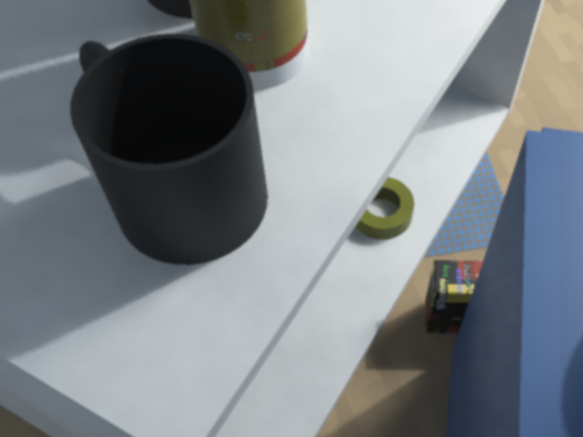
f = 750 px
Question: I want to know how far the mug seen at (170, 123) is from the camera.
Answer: 0.408 meters

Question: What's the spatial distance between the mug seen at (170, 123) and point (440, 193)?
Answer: 0.348 meters

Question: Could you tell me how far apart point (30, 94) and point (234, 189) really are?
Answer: 0.171 meters

